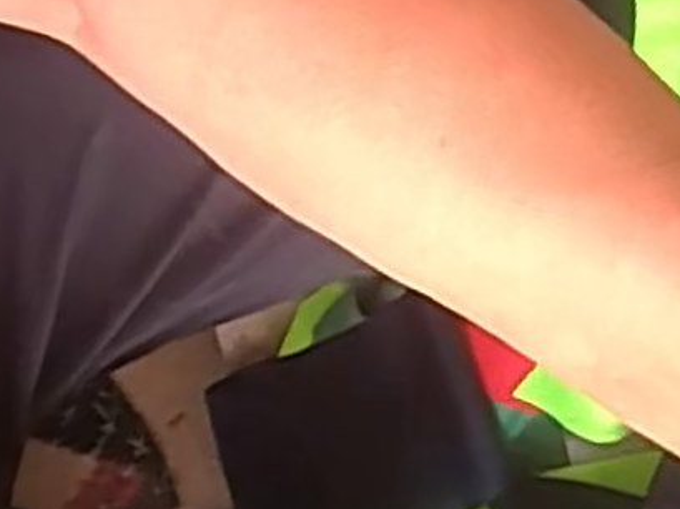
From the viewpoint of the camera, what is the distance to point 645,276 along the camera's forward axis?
0.699 ft

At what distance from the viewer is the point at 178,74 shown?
0.252 m

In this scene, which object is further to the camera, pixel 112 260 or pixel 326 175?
pixel 112 260

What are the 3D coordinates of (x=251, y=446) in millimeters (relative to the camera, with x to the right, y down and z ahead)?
(-48, 108, 713)

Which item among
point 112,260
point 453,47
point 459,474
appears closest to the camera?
point 453,47

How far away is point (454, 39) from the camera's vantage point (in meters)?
0.221

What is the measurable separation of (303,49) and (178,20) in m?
0.029

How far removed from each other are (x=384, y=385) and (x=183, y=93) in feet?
1.410

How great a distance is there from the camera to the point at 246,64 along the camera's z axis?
0.786 ft

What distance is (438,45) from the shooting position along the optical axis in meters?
0.222

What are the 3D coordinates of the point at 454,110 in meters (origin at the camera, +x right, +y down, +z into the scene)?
(0.021, -0.027, 0.223)

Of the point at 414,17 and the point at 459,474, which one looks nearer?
the point at 414,17

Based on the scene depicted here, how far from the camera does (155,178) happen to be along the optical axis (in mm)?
330

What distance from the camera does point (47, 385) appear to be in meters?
0.401

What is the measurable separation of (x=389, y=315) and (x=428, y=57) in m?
0.443

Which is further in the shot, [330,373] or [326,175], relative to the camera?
[330,373]

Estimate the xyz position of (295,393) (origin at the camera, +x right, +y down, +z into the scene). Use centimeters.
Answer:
(-2.4, 7.7, 69.6)

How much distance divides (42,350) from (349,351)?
30.2cm

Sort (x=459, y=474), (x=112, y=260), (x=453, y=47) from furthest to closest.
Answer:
(x=459, y=474) > (x=112, y=260) > (x=453, y=47)

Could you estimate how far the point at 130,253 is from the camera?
0.352 metres

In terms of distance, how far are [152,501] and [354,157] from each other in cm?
33.4

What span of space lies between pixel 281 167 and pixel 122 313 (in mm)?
131

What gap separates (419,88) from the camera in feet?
0.736
